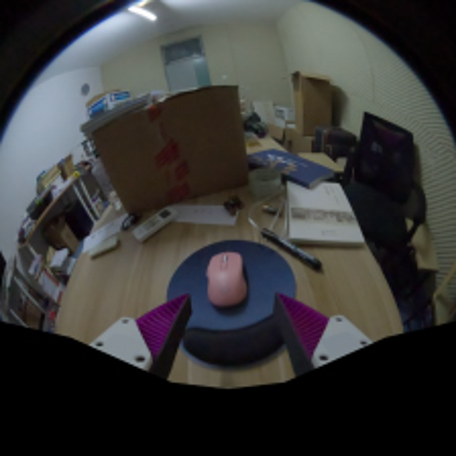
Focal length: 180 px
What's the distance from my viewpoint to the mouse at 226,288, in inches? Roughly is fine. approximately 10 in
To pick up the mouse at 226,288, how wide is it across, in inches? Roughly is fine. approximately 2 in
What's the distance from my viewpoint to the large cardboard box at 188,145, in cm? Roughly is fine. approximately 43 cm
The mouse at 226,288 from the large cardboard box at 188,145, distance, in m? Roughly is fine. approximately 0.36 m
